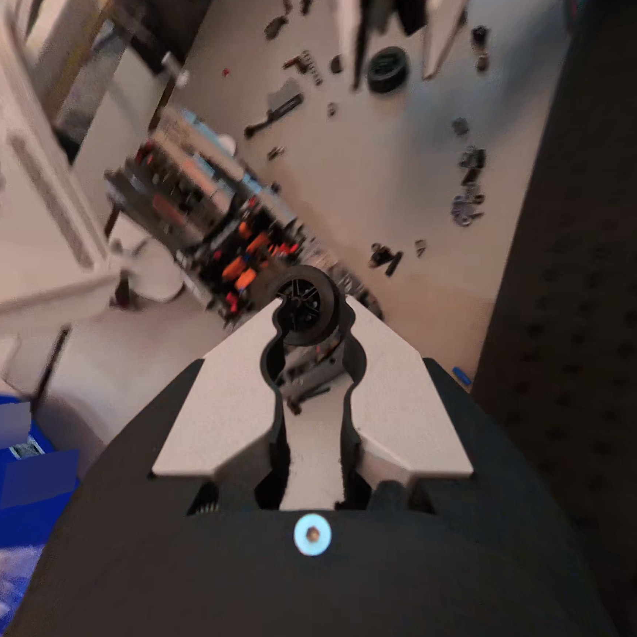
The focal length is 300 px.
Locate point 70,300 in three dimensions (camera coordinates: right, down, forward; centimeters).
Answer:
(-20.1, -1.4, 23.8)

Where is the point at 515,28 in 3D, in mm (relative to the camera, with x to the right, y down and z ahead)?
(187, -275, 294)

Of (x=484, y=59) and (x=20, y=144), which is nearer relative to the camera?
(x=20, y=144)

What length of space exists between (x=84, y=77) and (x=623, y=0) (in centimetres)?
94.8

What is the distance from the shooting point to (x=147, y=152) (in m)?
0.29

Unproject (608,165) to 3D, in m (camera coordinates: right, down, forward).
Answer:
(0.206, -0.108, 0.217)

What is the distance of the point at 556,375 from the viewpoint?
19.4 centimetres

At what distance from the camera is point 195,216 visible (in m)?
0.27

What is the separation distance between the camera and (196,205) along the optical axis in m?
0.27

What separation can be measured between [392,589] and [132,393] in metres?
0.39

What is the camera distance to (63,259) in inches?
8.71

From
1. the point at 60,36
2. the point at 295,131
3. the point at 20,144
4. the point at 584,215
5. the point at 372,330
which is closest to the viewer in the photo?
the point at 372,330

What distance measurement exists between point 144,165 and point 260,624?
34.1 centimetres

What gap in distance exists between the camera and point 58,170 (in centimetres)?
20.2

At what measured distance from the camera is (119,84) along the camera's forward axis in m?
0.53

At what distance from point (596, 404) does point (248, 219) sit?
0.30m

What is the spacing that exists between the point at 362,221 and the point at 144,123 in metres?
0.42

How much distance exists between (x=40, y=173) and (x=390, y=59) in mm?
335

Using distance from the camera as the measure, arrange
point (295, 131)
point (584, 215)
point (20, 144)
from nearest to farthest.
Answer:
point (20, 144) → point (584, 215) → point (295, 131)

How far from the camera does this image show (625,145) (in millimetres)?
217

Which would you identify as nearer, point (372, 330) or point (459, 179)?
point (372, 330)

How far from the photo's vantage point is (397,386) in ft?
0.27

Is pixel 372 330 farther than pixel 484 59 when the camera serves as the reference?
No
